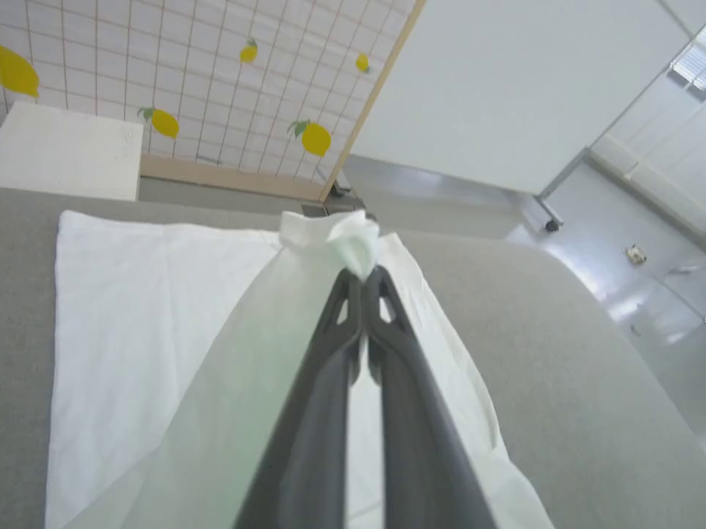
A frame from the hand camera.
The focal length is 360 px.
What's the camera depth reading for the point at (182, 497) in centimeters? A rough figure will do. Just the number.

20

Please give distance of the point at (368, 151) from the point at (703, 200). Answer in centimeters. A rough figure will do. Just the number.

303

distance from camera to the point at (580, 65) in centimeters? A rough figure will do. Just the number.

119

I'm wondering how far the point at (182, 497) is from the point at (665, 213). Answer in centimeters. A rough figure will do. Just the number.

381

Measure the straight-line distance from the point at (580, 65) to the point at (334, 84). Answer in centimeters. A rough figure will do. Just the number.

94

